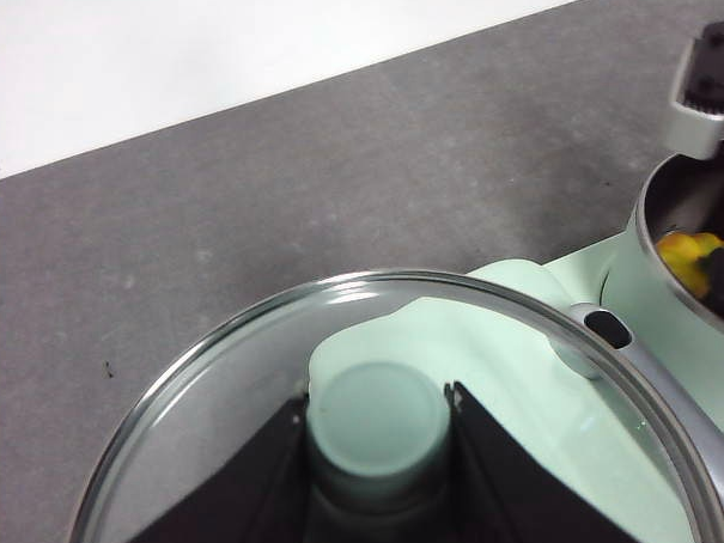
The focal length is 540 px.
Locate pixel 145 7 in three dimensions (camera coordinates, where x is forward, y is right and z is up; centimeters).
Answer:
(50.2, -19.5, 23.9)

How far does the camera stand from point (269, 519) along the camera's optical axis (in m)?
0.081

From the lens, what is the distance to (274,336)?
177mm

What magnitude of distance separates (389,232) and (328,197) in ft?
0.243

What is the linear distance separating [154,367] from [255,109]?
320mm

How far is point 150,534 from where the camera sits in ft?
0.236

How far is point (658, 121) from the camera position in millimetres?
551

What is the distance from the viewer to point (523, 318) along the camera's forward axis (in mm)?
173

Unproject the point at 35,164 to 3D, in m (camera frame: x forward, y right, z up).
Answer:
(0.571, -0.334, 0.110)

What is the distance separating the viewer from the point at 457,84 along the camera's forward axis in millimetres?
613

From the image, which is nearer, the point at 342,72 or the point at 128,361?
the point at 128,361

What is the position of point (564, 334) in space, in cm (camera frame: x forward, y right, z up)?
(17.1, 6.4, -2.0)

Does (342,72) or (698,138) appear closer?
(698,138)

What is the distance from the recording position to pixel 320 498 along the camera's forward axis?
0.106 metres

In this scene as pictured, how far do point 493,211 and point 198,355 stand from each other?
0.375 m

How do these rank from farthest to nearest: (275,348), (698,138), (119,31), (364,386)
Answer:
(119,31) > (698,138) > (275,348) > (364,386)

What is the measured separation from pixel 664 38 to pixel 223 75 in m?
0.513

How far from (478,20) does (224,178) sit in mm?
373

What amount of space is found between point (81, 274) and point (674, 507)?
474mm

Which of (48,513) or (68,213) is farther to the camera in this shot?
(68,213)

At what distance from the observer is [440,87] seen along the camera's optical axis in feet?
2.004

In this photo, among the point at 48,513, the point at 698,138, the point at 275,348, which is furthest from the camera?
the point at 48,513

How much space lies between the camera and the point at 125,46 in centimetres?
51.8
